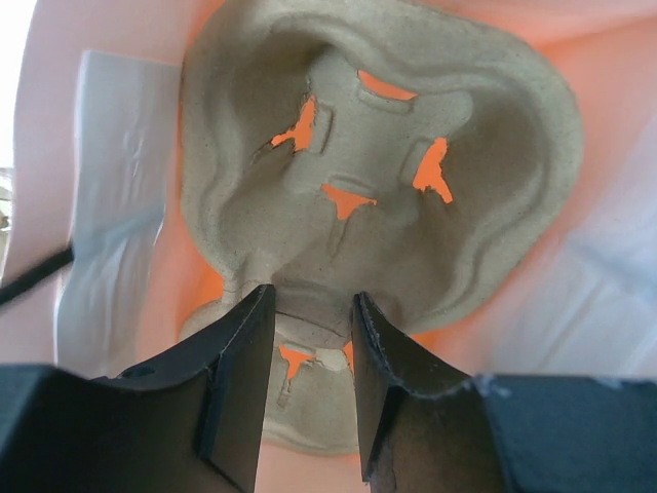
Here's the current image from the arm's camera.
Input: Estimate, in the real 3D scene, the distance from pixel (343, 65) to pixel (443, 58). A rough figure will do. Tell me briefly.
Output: Pixel (443, 58) lies at a distance from pixel (343, 65) of about 4 centimetres.
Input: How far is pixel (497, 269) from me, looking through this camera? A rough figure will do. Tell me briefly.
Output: From where the picture was taken, pixel (497, 269) is about 13 centimetres away.
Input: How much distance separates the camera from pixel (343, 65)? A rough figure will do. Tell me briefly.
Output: In this image, the depth of pixel (343, 65) is roughly 14 centimetres.
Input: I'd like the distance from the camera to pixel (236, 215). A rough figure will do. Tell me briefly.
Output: In camera coordinates, pixel (236, 215) has a depth of 15 centimetres.
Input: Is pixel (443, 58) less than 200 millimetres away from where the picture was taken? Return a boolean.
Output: True
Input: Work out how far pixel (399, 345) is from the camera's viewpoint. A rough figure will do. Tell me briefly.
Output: Along the camera's viewing axis, pixel (399, 345) is 9 centimetres out.
